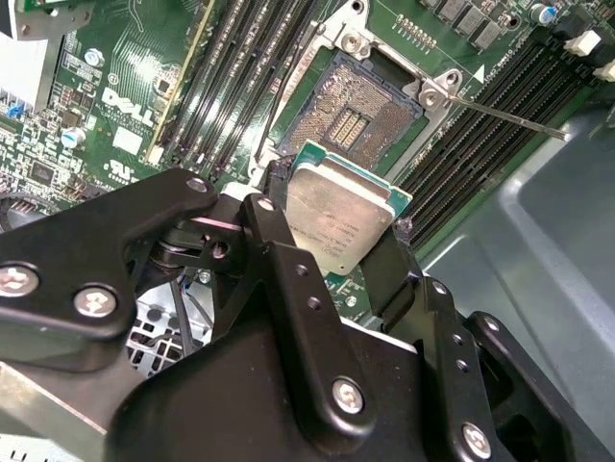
> The spot at (411, 38) is how far from the spot at (507, 55), in millimeters?
46
> What distance is there between the spot at (61, 82) and the spot at (497, 135), in millimeters?
219
> If I drew a straight line from the spot at (485, 427) to the spot at (248, 308), how long would it be, in millimeters?
57
